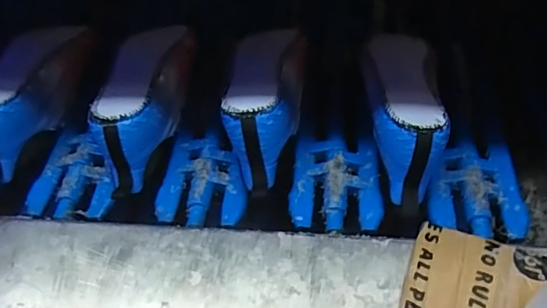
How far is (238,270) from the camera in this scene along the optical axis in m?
0.44

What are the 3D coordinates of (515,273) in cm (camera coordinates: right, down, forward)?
(20.2, 10.0, 41.6)

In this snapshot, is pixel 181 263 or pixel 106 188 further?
pixel 106 188

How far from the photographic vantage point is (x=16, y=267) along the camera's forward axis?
45.0 cm

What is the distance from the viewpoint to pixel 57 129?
1.945 ft

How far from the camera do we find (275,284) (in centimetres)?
42.7

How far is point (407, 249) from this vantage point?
0.44 metres

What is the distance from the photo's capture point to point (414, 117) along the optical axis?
1.532ft

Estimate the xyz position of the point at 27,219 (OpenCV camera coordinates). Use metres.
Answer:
(-0.241, 0.064, 0.489)

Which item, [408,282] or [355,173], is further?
[355,173]

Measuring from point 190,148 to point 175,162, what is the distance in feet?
0.08

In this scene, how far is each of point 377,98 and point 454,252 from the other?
0.17 m

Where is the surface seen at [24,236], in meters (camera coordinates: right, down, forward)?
(-0.235, 0.078, 0.470)

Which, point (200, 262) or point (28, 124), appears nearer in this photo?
point (200, 262)

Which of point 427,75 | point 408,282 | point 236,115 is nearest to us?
point 408,282

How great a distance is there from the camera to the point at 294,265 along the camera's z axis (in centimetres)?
43.6

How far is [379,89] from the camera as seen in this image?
1.665ft

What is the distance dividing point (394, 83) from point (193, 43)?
260mm

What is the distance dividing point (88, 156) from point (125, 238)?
145 mm

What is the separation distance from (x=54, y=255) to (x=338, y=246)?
0.26m

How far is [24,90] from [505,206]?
519mm

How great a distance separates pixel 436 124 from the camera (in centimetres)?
45.6

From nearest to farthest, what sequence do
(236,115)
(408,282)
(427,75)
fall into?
(408,282)
(236,115)
(427,75)
